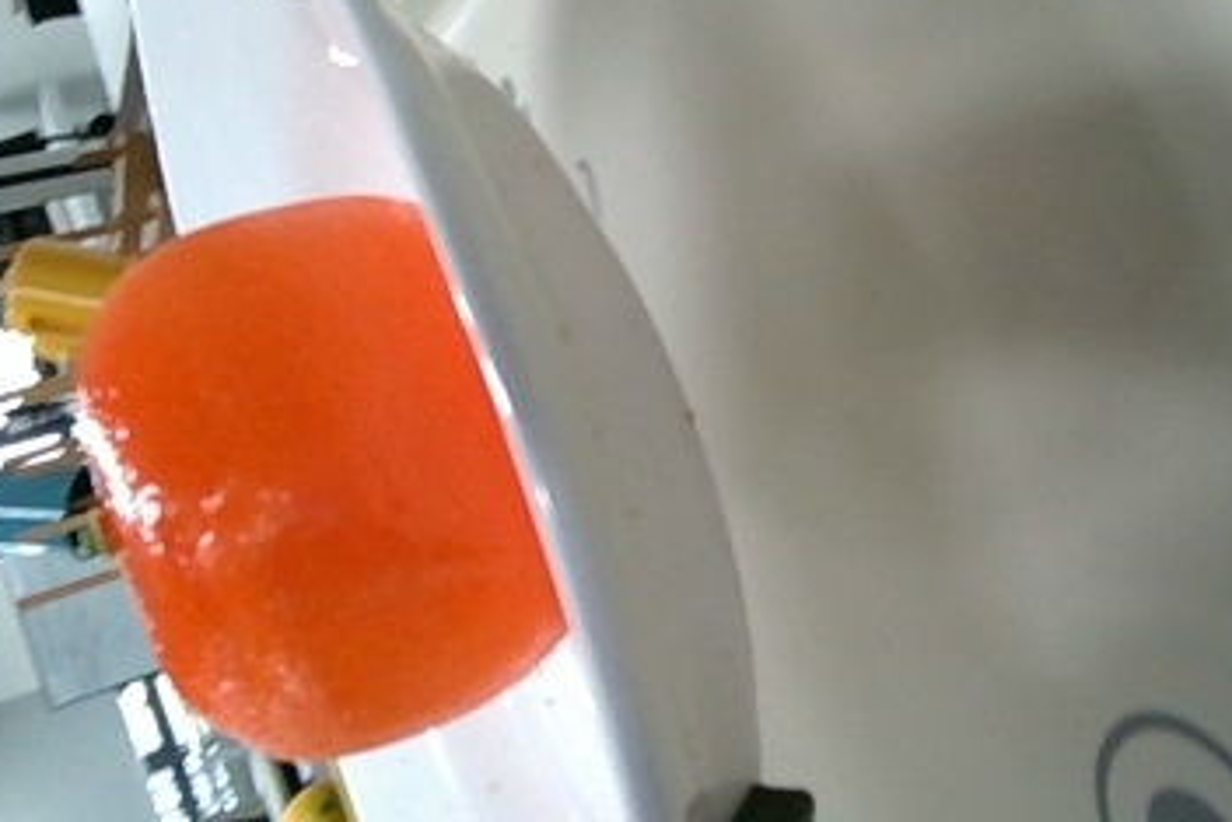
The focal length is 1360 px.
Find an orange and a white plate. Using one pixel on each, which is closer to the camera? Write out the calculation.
Orange: pixel (330, 550), depth ≈ 15.1 cm
White plate: pixel (292, 78), depth ≈ 21.0 cm
Comparison: 15.1 < 21.0
Closer to the camera: orange
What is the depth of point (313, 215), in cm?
16.9
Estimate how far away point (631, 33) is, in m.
0.232
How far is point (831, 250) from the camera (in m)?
0.194
